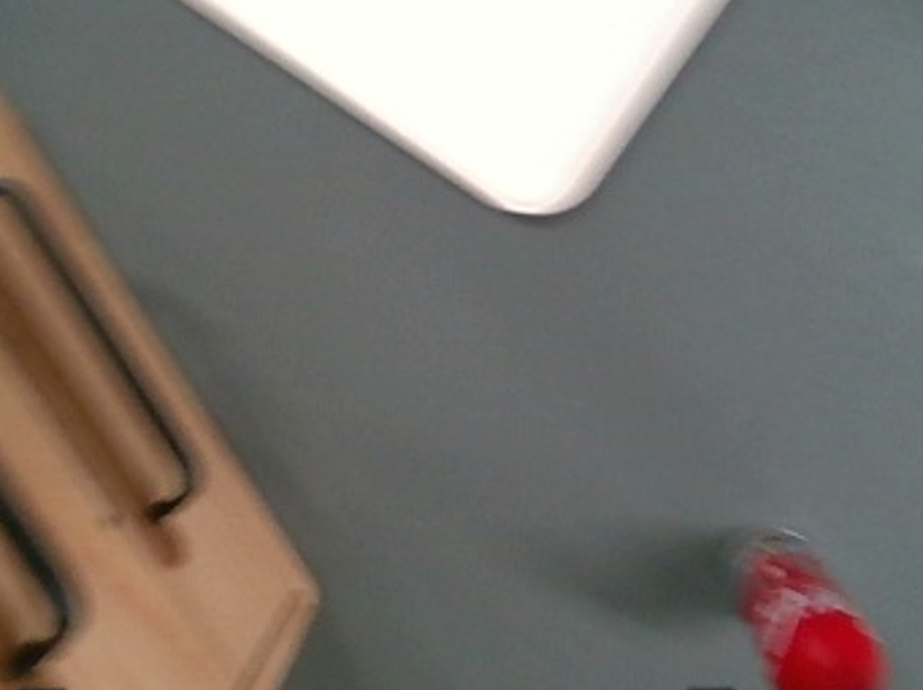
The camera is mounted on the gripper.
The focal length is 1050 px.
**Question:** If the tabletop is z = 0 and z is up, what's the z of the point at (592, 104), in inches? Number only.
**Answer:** 0.0

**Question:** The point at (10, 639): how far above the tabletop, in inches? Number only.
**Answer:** 10.9

